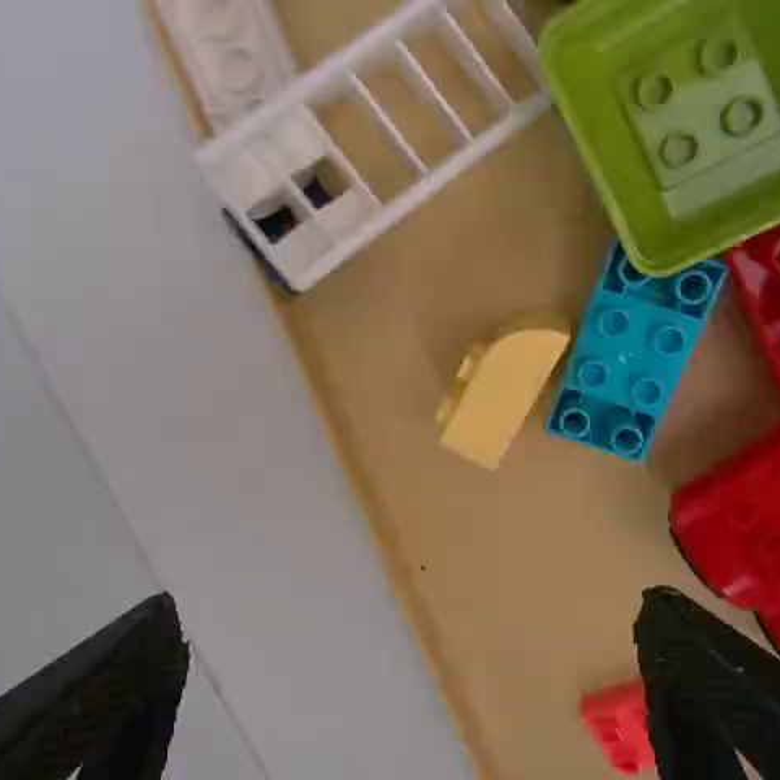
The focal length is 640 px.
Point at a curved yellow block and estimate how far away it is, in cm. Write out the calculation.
Location: (504, 372)
Opposite edges: (463, 359), (534, 401)
Size in the image = sqrt((534 - 463)^2 + (401 - 359)^2) = 82 px
Real size ≈ 2.6 cm
Depth = focal length * real size / size in the image = 640 * 2.6 / 82 = 20.3 cm
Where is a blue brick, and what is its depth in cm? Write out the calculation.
Location: (642, 324)
Opposite edges: (582, 325), (685, 367)
Size in the image = sqrt((685 - 582)^2 + (367 - 325)^2) = 111 px
Real size ≈ 3.3 cm
Depth = focal length * real size / size in the image = 640 * 3.3 / 111 = 19.0 cm
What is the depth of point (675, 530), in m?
0.191
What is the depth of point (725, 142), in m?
0.161
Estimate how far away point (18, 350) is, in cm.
26.8
